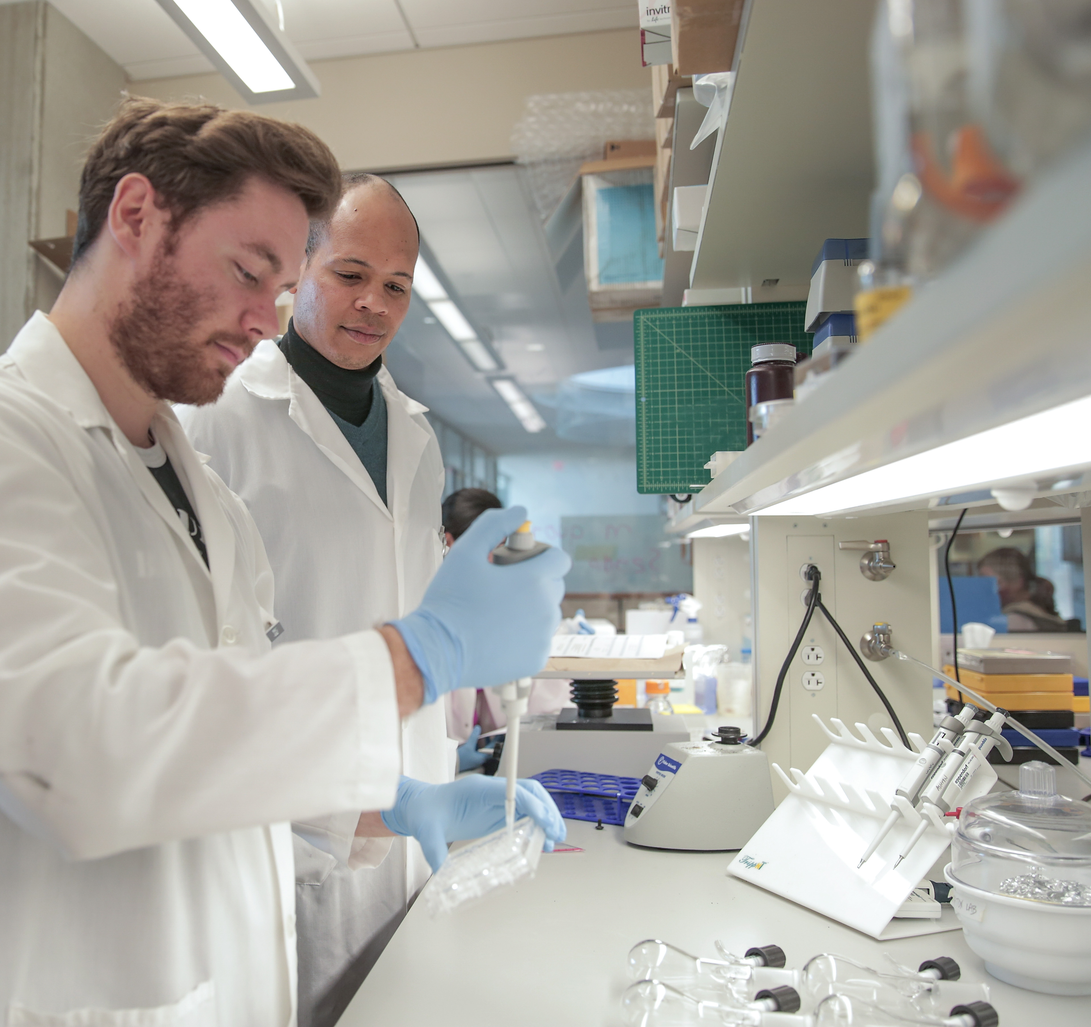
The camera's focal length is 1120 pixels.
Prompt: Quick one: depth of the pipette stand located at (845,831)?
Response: About 120 centimetres

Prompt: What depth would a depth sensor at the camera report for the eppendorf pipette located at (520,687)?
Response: About 95 centimetres

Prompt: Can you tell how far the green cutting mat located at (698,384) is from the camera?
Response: About 169 centimetres

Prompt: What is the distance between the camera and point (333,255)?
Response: About 153 centimetres

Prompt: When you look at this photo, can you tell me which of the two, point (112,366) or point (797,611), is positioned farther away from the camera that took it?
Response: Point (797,611)

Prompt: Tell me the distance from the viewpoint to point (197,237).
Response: About 97 centimetres

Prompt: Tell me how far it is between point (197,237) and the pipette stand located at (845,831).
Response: About 88 centimetres

